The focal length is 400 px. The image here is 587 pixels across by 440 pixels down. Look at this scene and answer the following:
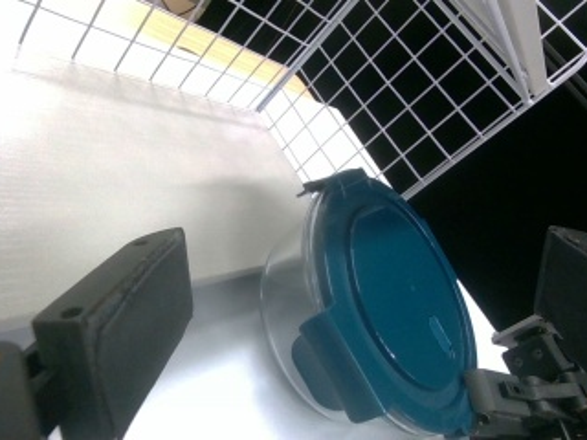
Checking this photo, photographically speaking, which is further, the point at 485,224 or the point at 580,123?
the point at 485,224

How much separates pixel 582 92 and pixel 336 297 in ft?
3.808

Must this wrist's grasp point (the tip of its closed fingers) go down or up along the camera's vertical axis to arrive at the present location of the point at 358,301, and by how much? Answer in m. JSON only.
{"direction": "down", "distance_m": 0.030}

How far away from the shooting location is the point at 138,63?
29.1cm

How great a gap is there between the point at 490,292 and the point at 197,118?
3.805ft

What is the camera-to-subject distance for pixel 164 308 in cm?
8.1

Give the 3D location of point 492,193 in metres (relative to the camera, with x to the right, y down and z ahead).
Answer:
(0.595, -0.080, 1.145)

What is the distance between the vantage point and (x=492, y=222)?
45.48 inches

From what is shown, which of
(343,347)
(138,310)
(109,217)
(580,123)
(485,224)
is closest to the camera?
(138,310)

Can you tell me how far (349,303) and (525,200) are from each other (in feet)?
3.707

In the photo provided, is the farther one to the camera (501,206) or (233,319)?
(501,206)

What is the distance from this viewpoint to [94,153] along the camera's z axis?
0.700 feet

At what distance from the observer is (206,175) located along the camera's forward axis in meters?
0.267

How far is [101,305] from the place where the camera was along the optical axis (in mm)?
61

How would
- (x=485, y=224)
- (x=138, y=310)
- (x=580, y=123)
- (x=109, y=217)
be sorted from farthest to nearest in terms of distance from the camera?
1. (x=485, y=224)
2. (x=580, y=123)
3. (x=109, y=217)
4. (x=138, y=310)

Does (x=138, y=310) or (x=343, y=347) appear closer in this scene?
(x=138, y=310)

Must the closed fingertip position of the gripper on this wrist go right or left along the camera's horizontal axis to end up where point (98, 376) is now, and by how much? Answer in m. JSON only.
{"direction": "left", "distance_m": 0.047}

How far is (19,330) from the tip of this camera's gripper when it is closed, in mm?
126

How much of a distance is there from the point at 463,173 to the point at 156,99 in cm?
109.7

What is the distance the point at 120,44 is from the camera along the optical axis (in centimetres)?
28.7

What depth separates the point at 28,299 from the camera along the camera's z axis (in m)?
0.150

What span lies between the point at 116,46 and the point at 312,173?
199mm

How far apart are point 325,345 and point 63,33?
0.795 feet

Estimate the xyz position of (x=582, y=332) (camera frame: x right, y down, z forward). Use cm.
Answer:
(5.8, 2.3, 7.5)

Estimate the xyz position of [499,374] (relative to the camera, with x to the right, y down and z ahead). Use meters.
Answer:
(0.125, 0.094, 0.231)

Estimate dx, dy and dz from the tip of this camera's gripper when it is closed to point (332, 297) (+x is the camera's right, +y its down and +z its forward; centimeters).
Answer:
(-0.1, 2.7, 6.1)

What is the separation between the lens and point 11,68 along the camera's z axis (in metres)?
0.210
